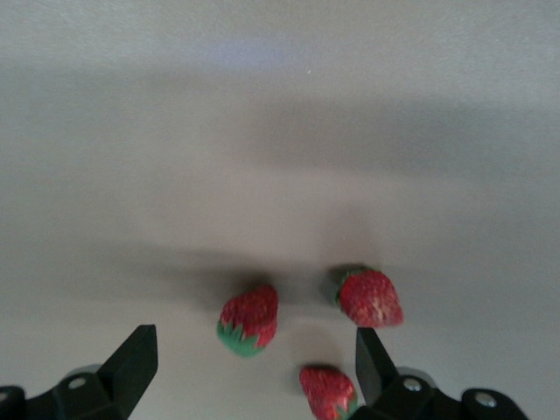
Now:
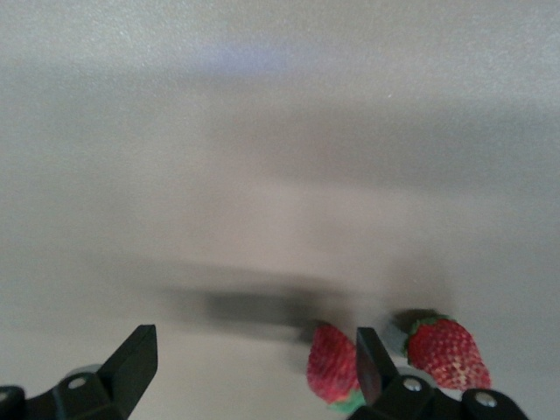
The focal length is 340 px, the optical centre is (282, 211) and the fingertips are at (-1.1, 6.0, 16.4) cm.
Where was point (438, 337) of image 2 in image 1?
[362, 283]
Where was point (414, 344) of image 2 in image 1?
[343, 292]
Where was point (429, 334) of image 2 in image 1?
[355, 282]
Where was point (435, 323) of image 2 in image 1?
[361, 273]
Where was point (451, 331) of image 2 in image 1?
[373, 278]
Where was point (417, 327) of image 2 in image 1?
[346, 278]
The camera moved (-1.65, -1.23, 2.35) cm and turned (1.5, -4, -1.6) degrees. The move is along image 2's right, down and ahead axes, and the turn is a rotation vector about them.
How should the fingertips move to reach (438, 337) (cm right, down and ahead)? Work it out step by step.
In image 1: (362, 283)
Lens distortion: small
With the camera's turn undone = (362, 283) rotated by (-1.5, 4, 1.6) degrees = (386, 296)
Shift in x = 386 - 438 = -52 px
Pixels from centre = 386 - 282 = 104 px
Depth = (focal length * move right - pixels from centre * move ahead) / shift = (340 * (-1.65) - 104 * 2.35) / (-52) = (-561 - 244.4) / (-52) = -805.4 / (-52) = 15.5 cm
Right of the camera = (x - centre x) * depth / focal length = (438 - 282) * 15.5 / 340 = 7.1 cm
Down from the camera = (y - centre y) * depth / focal length = (337 - 211) * 15.5 / 340 = 5.7 cm
Offset = (right, down, depth) - fingertips = (7.1, 5.7, 15.5) - (-1.1, 6.0, 16.4) = (8.2, -0.3, -0.9) cm
Between the fingers? no
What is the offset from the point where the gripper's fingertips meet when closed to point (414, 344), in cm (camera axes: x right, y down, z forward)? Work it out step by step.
In image 1: (343, 292)
Lens distortion: small
With the camera's turn undone = (343, 292) rotated by (-1.5, 4, 1.6) degrees = (366, 305)
Shift in x = 366 - 414 = -48 px
Pixels from centre = 366 - 282 = 84 px
Depth = (focal length * move right - pixels from centre * move ahead) / shift = (340 * (-1.65) - 84 * 2.35) / (-48) = (-561 - 197.4) / (-48) = -758.4 / (-48) = 15.8 cm
Right of the camera = (x - centre x) * depth / focal length = (414 - 282) * 15.8 / 340 = 6.1 cm
Down from the camera = (y - centre y) * depth / focal length = (344 - 211) * 15.8 / 340 = 6.2 cm
Offset = (right, down, depth) - fingertips = (6.1, 6.2, 15.8) - (-1.1, 6.0, 16.4) = (7.2, 0.2, -0.6) cm
Between the fingers? no
